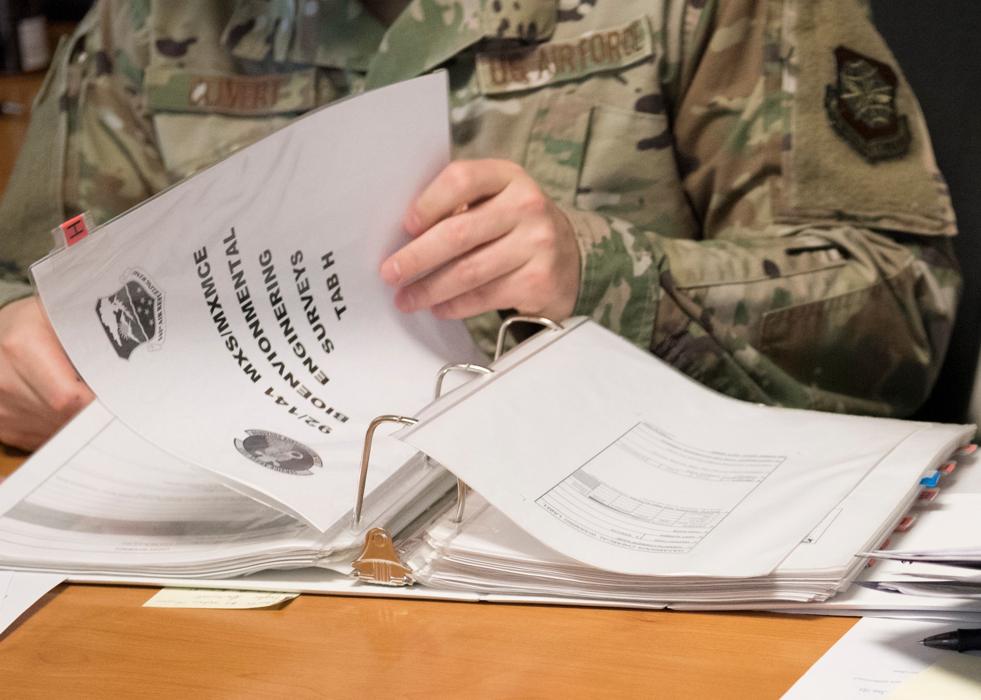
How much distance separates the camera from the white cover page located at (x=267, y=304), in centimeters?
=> 63.8 cm
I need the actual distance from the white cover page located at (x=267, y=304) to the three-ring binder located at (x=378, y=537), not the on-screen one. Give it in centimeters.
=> 13.5 cm
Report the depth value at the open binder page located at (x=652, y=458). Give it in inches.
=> 24.3 in
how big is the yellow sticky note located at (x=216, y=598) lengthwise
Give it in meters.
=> 0.068 m
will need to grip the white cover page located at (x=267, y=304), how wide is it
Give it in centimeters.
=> 22.1 cm
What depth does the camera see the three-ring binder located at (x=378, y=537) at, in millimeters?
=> 575 mm
